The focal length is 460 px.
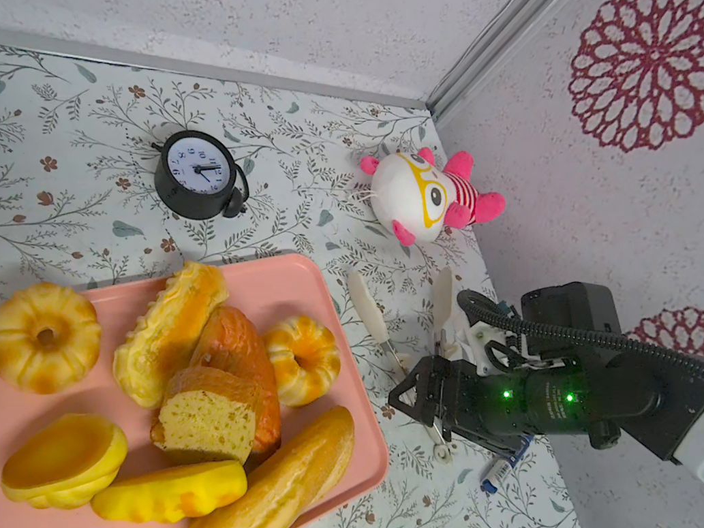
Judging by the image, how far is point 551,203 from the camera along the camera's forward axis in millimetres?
751

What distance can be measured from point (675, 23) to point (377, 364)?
0.52 metres

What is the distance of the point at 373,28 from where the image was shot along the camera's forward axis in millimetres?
713

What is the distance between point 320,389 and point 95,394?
0.710ft

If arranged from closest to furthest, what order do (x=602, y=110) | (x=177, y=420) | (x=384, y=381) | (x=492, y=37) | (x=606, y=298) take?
(x=177, y=420) < (x=606, y=298) < (x=384, y=381) < (x=602, y=110) < (x=492, y=37)

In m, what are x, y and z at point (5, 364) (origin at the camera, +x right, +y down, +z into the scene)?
(-0.274, 0.073, 0.322)

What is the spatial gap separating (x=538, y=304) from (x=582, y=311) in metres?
0.04

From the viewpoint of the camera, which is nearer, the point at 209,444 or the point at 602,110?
the point at 209,444

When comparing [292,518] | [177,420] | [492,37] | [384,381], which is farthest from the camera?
[492,37]

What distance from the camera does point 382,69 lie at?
2.589ft

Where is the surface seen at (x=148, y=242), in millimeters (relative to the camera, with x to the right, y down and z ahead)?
(-224, -21, 476)

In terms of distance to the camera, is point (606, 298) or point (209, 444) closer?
point (209, 444)

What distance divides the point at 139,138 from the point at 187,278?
19.7cm

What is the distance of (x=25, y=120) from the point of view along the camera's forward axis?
1.505 ft

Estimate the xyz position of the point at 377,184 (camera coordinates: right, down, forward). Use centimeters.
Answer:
(2.7, -9.7, 63.6)

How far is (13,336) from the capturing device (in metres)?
0.33

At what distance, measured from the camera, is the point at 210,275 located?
0.45 meters

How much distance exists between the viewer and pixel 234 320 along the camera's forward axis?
1.413ft

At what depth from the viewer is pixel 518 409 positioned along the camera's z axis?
1.425ft

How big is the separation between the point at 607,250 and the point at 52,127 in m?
0.71

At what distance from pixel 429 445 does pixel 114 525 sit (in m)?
0.36

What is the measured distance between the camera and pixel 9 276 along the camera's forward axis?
38.9 cm

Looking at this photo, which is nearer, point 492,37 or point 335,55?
point 335,55
